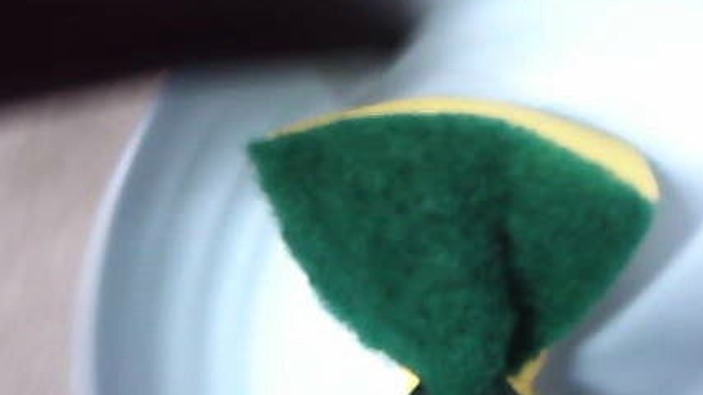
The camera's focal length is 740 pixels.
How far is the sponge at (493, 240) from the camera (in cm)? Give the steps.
Physical span: about 5.8 cm
Opposite edges: (362, 109), (576, 323)
Span in the image = sqrt((576 - 362)^2 + (323 - 109)^2) = 303 px
Depth = focal length * physical span / span in the image = 740 * 5.8 / 303 = 14.2 cm
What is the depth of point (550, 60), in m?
0.205
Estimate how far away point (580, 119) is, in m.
0.203
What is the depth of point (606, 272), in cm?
14.8
